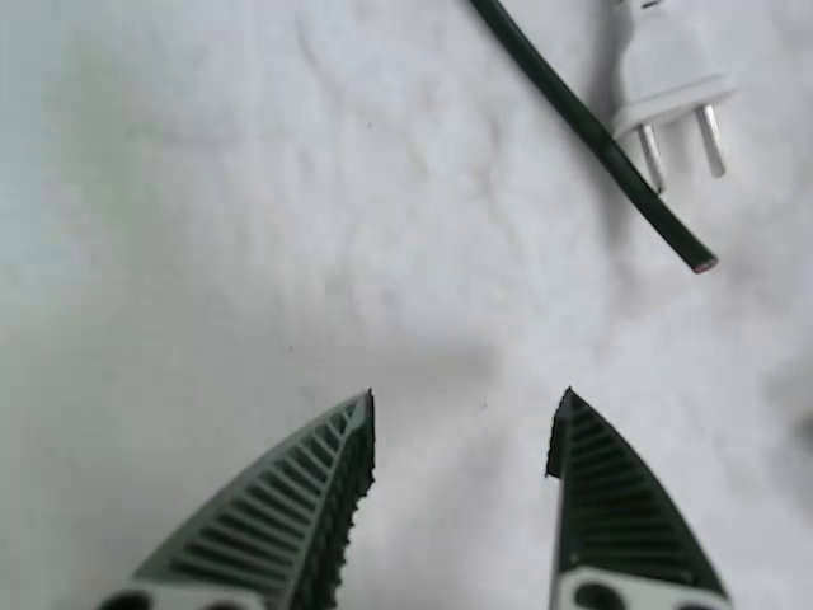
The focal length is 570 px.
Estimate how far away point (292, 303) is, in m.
0.149
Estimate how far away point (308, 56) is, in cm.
14.0
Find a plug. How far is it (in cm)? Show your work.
Position in the image: (667, 81)
Opposite edges: (617, 95), (723, 97)
Apparent size = √((723 - 617)² + (97 - 95)²) = 106 px
Actual size ≈ 2.2 cm
Depth = focal length · actual size / apparent size = 570 · 2.2 / 106 = 11.8 cm
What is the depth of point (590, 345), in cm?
13.6
